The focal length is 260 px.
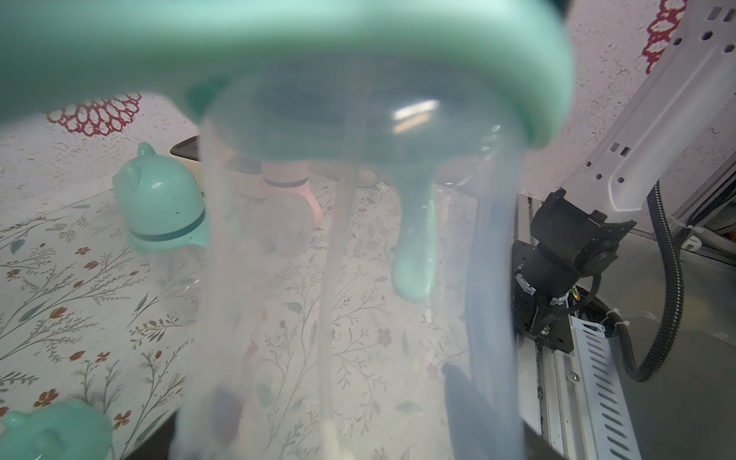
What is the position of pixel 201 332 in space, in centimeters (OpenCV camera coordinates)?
(-18.3, 12.1, 31.6)

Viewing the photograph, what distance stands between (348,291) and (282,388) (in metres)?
0.13

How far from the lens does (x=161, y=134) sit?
1.944 feet

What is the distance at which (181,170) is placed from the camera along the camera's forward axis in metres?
0.23

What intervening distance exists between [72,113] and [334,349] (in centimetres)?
59.9

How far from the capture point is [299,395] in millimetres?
276

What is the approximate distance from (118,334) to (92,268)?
5.12 inches

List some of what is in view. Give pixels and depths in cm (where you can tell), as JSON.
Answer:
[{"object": "bottle", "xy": [358, 239], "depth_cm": 38.4}, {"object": "mint handle ring", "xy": [279, 48]}]

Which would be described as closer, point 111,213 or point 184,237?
point 184,237

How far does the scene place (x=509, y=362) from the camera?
12.38 inches

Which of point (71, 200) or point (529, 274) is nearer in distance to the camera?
point (529, 274)

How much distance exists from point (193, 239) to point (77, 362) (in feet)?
0.62

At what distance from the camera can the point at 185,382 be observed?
0.27m

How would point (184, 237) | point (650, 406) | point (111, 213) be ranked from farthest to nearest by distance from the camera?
1. point (111, 213)
2. point (650, 406)
3. point (184, 237)

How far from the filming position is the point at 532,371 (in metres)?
0.31

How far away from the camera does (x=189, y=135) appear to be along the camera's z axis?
646mm

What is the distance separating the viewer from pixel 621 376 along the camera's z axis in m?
0.31

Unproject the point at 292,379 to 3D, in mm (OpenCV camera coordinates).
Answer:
(-64, 159, 286)
